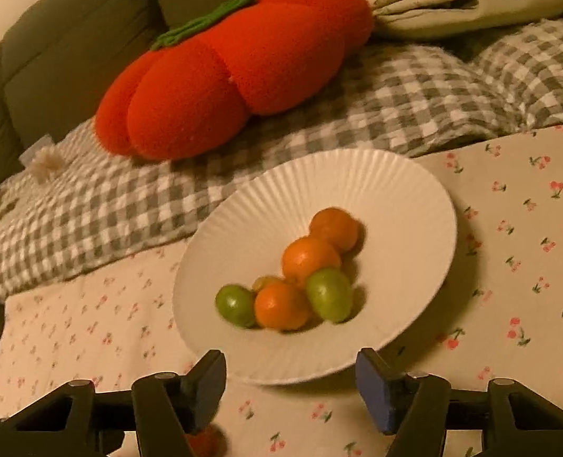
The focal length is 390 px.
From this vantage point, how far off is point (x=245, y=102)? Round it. 36 centimeters.
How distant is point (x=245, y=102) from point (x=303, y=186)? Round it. 10 centimeters.
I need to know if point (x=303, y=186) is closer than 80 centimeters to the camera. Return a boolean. True
